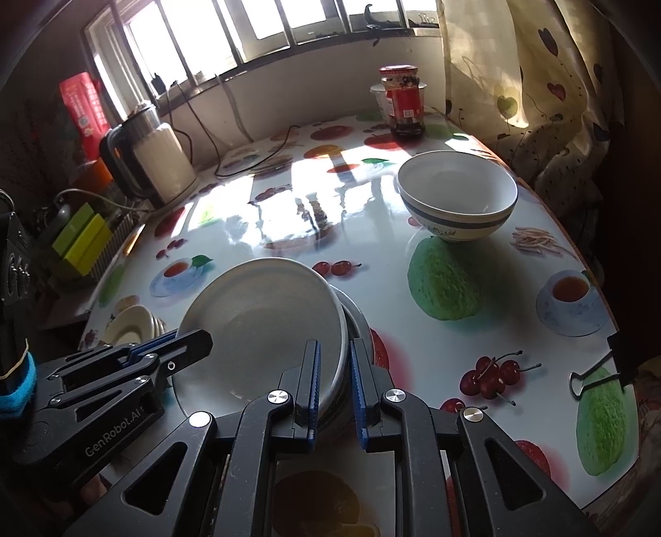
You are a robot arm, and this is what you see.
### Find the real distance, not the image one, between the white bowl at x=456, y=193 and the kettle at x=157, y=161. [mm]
539

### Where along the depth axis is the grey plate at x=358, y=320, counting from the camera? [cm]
15.9

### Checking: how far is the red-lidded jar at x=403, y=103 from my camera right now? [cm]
33.3

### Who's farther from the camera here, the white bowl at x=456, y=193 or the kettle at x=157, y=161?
kettle

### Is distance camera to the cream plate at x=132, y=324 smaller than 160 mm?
No

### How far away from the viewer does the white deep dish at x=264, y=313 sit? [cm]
16.7

